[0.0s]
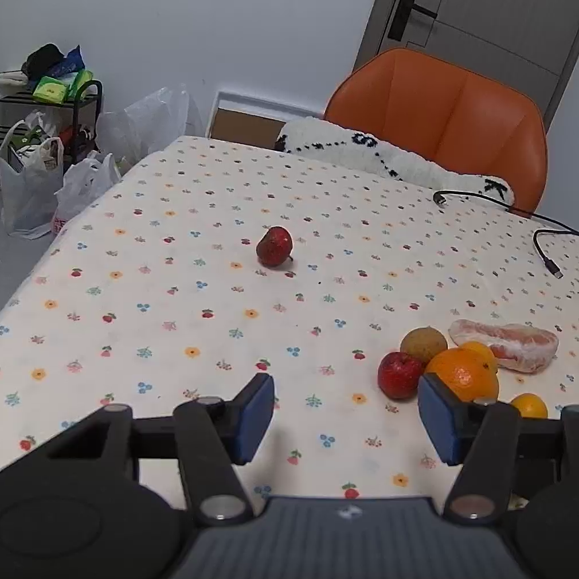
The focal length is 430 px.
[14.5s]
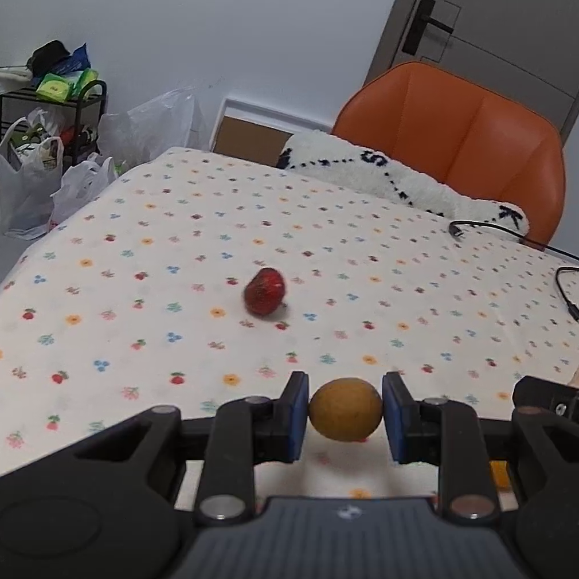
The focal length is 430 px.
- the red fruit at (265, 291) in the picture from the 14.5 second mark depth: 9.0 in.
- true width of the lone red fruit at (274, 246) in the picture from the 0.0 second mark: 0.9 in.
